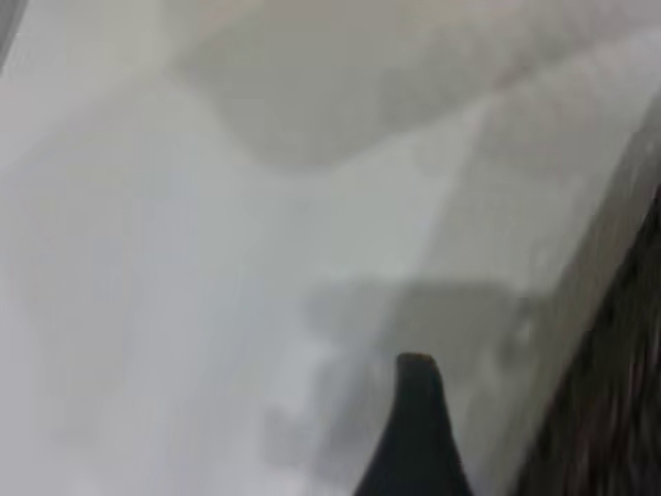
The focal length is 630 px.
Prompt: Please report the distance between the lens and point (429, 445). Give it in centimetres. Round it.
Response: 9 cm

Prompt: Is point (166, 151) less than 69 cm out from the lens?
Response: yes

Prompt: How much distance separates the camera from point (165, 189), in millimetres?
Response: 309 mm

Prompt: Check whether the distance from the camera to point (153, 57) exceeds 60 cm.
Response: no

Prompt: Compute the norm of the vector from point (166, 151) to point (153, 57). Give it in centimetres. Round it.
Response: 5 cm

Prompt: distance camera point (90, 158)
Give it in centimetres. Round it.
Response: 32 cm

